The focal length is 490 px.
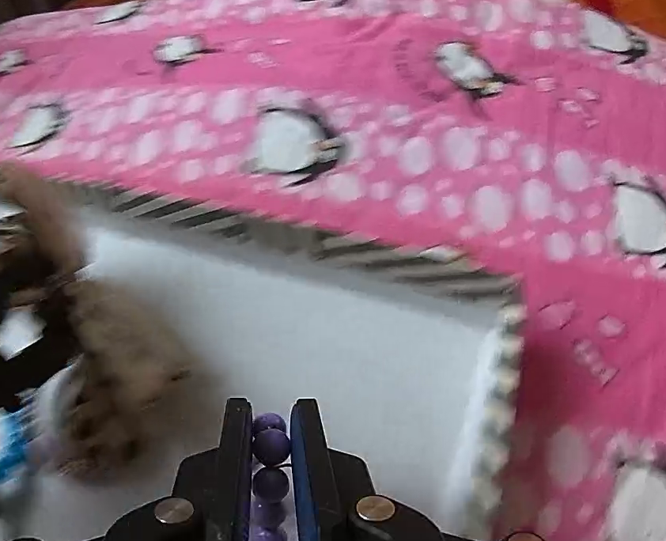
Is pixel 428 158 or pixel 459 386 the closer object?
pixel 459 386

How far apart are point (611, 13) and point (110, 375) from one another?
39.3 centimetres

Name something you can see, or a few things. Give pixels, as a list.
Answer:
- purple bead bracelet [267, 508]

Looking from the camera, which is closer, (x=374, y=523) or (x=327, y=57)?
(x=374, y=523)

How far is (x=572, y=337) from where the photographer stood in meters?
0.193

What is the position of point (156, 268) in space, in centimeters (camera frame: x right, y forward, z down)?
(-8.3, 22.0, -0.1)

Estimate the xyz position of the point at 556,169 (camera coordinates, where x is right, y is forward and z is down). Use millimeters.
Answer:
(117, 231, -52)

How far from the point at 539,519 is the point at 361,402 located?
0.277 ft

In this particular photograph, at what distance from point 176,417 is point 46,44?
1.218ft

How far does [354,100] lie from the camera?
261 mm

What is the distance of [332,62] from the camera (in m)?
0.273

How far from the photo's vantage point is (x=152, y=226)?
0.720 ft

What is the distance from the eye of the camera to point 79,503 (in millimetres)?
157

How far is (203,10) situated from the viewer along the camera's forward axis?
32.2cm

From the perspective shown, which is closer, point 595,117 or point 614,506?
point 614,506

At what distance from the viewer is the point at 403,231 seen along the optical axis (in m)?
0.229

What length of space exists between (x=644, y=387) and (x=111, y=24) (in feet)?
1.462

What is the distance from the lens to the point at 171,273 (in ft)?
0.714
